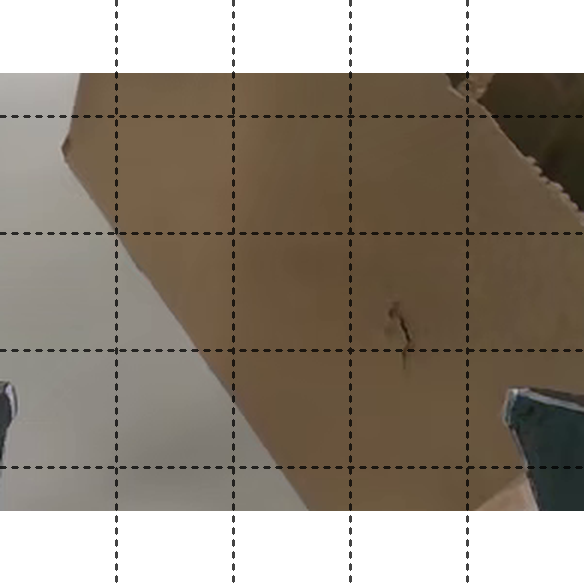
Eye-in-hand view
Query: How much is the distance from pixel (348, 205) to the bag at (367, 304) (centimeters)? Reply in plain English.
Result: Looks like 2.6 centimetres.
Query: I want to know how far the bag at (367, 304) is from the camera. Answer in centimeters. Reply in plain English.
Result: Approximately 20.0 centimetres.
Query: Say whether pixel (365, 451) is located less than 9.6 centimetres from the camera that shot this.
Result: no
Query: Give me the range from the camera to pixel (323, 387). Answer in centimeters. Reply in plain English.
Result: Approximately 22.7 centimetres.
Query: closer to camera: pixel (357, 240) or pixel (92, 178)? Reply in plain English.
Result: Pixel (357, 240) sits closer.
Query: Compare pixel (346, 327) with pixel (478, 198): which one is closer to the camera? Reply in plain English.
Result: Pretty sure it's pixel (478, 198).
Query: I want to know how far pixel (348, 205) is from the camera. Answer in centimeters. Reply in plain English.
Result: Close to 19.4 centimetres.
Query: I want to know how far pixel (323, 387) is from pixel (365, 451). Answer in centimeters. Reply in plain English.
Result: It comes to 2.2 centimetres.
